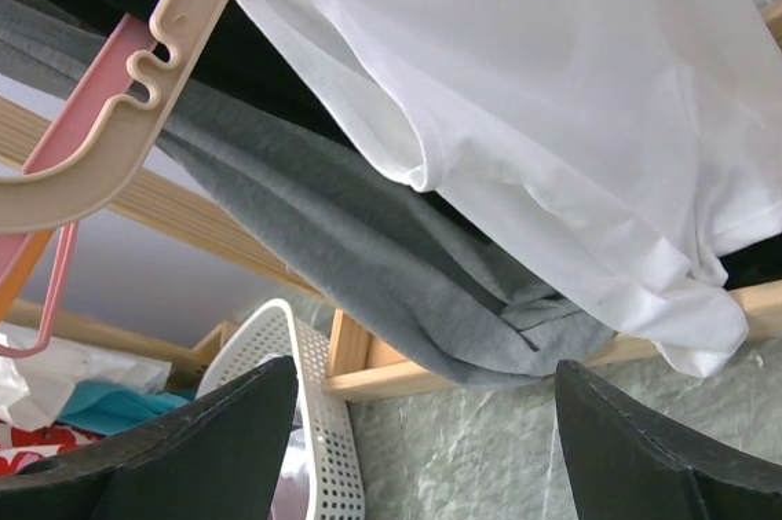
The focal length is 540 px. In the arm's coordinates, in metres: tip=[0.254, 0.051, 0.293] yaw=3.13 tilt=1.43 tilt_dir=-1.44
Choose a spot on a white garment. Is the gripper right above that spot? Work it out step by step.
White garment: pixel (621, 128)
Where the gripper would land: (755, 497)
Gap right in the picture ≈ 0.029 m (measured in the arm's xy plane; from this camera angle, the point appears left of the landing spot)
Gap up in the picture ≈ 0.153 m
Picture right, in the arm's axes = (cos(yaw), sin(yaw)) = (cos(3.13), sin(3.13)) = (-1.000, 0.012)
Picture up, in the arm's axes = (-sin(yaw), cos(yaw)) = (-0.012, -1.000)
Move = gap right × picture right + gap up × picture up = 0.029 × (-1.000, 0.012) + 0.153 × (-0.012, -1.000) = (-0.031, -0.153) m
Goal = tip + move = (0.254, 0.051) + (-0.031, -0.153) = (0.223, -0.102) m
Length of the move = √((-0.031)² + (-0.153)²) = 0.156 m
Lined up (within 0.02 m)? 0.156 ≥ 0.02, so no
